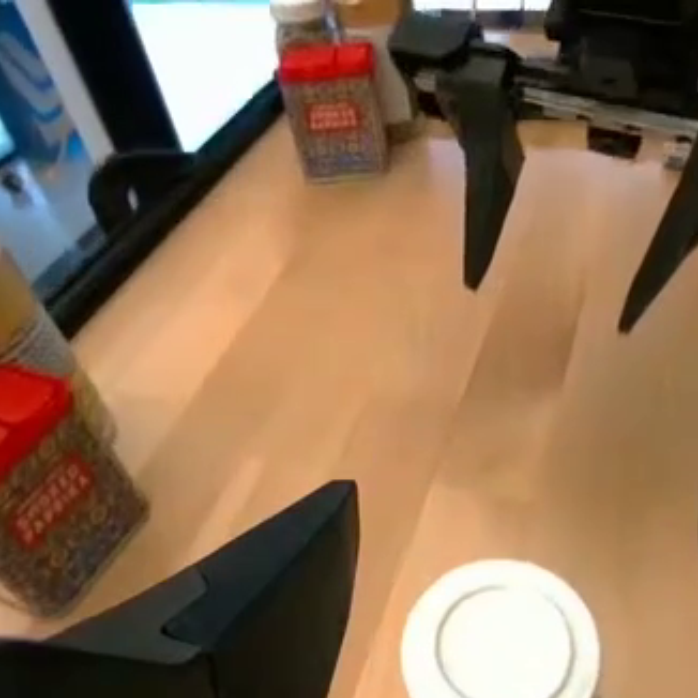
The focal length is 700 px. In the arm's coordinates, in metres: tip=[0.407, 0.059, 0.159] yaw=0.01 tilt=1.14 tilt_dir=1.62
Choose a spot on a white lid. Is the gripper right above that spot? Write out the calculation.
White lid: at (499, 632)
Where the gripper would land: (517, 665)
Offset right in the image ≈ -0.004 m
Offset up in the image ≈ 0.008 m
Image right, in the arm's axes = (cos(yaw), sin(yaw)) = (cos(0.01), sin(0.01)) = (1.000, 0.010)
Image up, in the arm's axes = (-sin(yaw), cos(yaw)) = (-0.010, 1.000)
Move = offset right · image right + offset up · image up = -0.004 · (1.000, 0.010) + 0.008 · (-0.010, 1.000) = (-0.004, 0.008) m
Target = tip + move = (0.407, 0.059) + (-0.004, 0.008) = (0.403, 0.067) m
Length of the move = √((-0.004)² + 0.008²) = 0.009 m
Lined up (within 0.02 m)? 0.009 < 0.02, so yes
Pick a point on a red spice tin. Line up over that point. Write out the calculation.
Red spice tin: at (1, 472)
Where the gripper would land: (517, 665)
Offset right in the image ≈ -0.177 m
Offset up in the image ≈ 0.090 m
Image right, in the arm's axes = (cos(yaw), sin(yaw)) = (cos(0.01), sin(0.01)) = (1.000, 0.010)
Image up, in the arm's axes = (-sin(yaw), cos(yaw)) = (-0.010, 1.000)
Move = offset right · image right + offset up · image up = -0.177 · (1.000, 0.010) + 0.090 · (-0.010, 1.000) = (-0.178, 0.088) m
Target = tip + move = (0.407, 0.059) + (-0.178, 0.088) = (0.229, 0.147) m
Length of the move = √((-0.178)² + 0.088²) = 0.199 m
Lined up before the move (within 0.02 m)? 0.199 ≥ 0.02, so no
